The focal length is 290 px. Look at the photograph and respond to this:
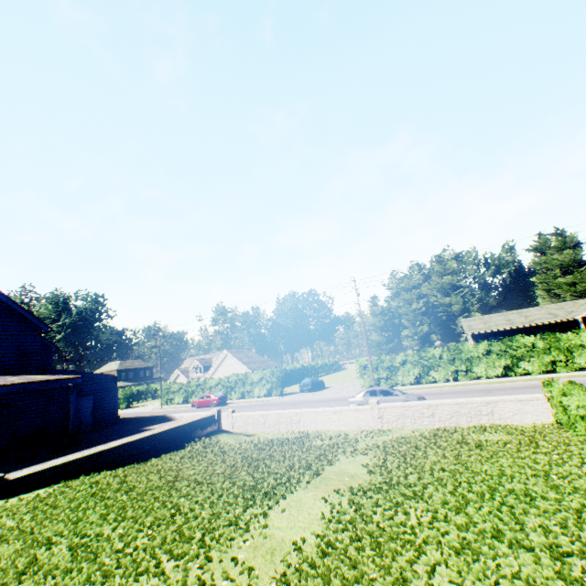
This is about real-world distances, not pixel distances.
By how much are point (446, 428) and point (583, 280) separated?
76.6 metres

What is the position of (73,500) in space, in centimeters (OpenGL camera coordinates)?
(-586, -555, -784)

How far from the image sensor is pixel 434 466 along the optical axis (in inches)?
315

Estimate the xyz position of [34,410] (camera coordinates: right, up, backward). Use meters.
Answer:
(-15.95, -7.25, -18.06)

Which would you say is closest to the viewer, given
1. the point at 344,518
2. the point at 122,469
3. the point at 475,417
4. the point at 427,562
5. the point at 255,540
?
the point at 427,562

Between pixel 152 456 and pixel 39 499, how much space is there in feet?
18.4

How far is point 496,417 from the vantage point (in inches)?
524

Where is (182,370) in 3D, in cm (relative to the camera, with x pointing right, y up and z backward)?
(-2215, -1553, -5881)

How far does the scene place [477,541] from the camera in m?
4.38

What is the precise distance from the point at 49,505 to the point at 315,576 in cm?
792

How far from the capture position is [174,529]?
5531mm

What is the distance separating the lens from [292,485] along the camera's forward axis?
7430 mm

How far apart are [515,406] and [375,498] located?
35.6 feet

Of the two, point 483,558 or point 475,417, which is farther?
point 475,417

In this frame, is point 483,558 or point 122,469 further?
point 122,469

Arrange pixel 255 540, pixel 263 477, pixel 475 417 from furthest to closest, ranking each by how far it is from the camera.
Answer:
pixel 475 417 → pixel 263 477 → pixel 255 540

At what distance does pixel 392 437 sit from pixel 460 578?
10.3m

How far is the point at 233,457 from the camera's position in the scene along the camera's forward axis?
464 inches

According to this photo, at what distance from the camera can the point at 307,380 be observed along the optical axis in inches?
1481

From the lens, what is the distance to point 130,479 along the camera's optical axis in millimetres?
9352

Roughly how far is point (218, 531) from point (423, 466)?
571 cm

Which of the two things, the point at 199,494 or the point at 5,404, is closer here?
the point at 199,494

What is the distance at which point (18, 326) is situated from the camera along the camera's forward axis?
18.3 m
